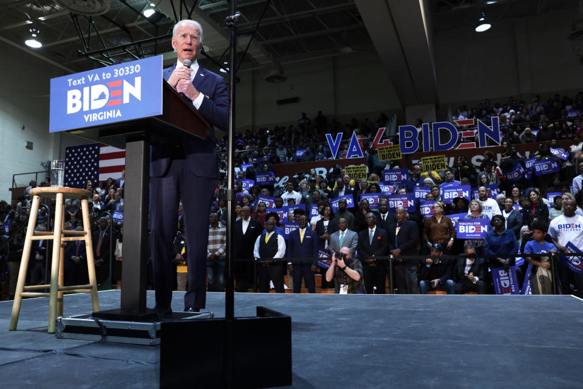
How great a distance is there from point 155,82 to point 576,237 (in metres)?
5.75

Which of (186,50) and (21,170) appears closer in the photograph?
(186,50)

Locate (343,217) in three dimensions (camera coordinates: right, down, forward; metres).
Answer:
(0.85, 0.37, 7.20)

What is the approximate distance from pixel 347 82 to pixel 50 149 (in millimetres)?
13706

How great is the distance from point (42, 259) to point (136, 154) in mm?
7384

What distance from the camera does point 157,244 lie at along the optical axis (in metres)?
2.20

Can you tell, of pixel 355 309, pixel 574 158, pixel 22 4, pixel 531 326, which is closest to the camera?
pixel 531 326

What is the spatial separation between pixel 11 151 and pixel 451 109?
17.9 metres

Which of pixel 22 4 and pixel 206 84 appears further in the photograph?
pixel 22 4

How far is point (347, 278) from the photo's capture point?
5348mm

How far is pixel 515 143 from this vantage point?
12047mm

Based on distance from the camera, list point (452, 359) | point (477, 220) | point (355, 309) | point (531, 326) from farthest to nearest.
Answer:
point (477, 220) > point (355, 309) > point (531, 326) > point (452, 359)

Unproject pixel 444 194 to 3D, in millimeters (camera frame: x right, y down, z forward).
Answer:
(2669, -5, 7707)

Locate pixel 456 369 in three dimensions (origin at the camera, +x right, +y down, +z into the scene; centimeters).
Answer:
(53, 56, 141)

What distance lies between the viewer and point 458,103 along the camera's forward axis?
59.6 ft

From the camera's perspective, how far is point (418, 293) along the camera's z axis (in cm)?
599

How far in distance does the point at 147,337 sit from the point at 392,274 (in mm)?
4375

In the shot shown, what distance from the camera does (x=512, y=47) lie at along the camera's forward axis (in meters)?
17.8

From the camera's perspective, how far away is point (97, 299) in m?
2.49

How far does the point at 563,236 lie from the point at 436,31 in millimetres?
15136

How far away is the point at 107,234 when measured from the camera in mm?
8180

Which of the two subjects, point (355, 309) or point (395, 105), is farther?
point (395, 105)

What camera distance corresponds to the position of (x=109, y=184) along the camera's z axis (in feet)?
40.9
